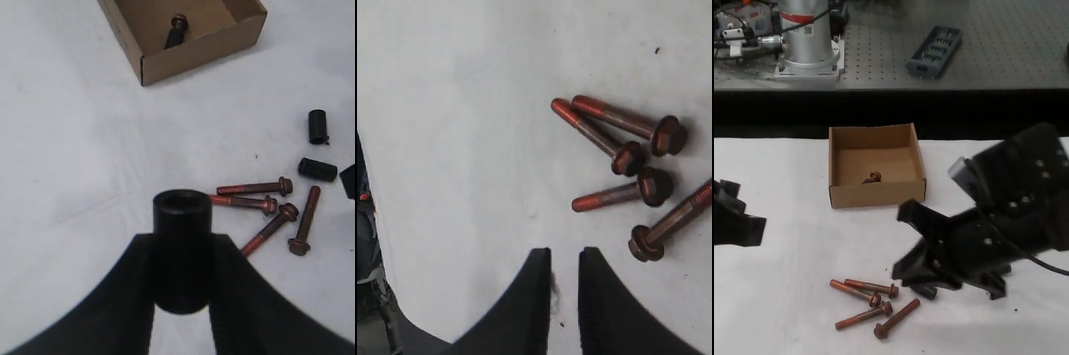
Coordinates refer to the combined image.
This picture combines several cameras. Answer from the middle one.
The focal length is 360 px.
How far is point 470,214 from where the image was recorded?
35.5 centimetres

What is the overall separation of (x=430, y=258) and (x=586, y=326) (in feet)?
1.286

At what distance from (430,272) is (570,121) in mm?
324

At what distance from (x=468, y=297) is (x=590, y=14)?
30.9 centimetres

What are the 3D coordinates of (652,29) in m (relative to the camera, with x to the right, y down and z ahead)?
(0.058, -0.073, 0.174)

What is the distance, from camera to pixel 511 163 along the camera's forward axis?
0.289 metres

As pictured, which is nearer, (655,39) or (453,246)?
(655,39)

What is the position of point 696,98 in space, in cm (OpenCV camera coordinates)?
(7.6, -3.7, 16.4)

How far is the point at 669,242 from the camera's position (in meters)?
0.191

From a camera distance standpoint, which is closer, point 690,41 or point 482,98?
point 690,41

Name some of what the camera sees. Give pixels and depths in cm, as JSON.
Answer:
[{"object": "bolts", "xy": [629, 152], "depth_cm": 18.0}]

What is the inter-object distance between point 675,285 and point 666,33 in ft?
0.427

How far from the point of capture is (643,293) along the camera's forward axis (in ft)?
0.693

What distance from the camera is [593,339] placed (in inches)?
3.18

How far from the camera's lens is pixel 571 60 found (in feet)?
0.718

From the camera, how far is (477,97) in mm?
308

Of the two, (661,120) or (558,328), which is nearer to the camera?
(661,120)

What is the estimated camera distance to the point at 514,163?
285mm
